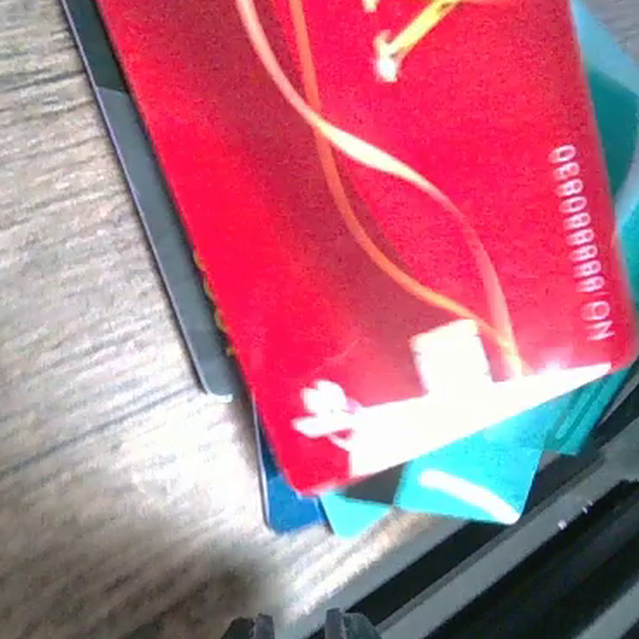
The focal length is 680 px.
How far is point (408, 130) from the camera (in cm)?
8.3
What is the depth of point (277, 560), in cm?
10.2
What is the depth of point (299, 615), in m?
0.106
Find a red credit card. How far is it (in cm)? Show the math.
Location: (380, 152)
Endpoints: (194, 246), (585, 93)
Size in the image = √((585 − 194)² + (246 − 93)²) = 420 px
True size ≈ 5.3 cm
Distance from the camera = focal length × true size / size in the image = 680 × 5.3 / 420 = 8.6 cm
